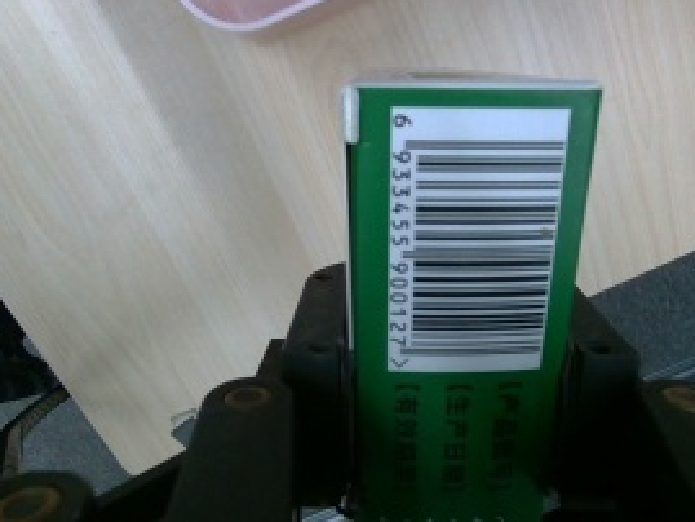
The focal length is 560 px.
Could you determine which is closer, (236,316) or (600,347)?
(600,347)

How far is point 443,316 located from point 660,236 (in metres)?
0.375

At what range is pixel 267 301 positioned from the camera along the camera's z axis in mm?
381

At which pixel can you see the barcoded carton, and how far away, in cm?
(471, 246), 7.1 cm

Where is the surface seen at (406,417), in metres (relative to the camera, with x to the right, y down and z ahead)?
(0.009, 0.022, 0.079)

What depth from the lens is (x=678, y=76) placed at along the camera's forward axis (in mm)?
352

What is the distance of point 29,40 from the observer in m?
0.325

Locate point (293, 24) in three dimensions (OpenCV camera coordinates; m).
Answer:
(-0.031, -0.137, 0.330)

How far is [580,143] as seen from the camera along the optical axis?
0.066m

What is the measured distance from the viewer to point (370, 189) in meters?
0.069

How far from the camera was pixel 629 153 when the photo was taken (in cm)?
36.5

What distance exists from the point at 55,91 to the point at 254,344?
0.194 m

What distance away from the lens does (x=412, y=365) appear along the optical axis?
0.250ft

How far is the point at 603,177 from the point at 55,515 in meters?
0.381

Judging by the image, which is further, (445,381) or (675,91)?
(675,91)

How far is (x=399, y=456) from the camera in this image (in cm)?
8.1

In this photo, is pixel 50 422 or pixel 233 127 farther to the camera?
pixel 50 422

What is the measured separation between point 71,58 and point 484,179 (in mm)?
330
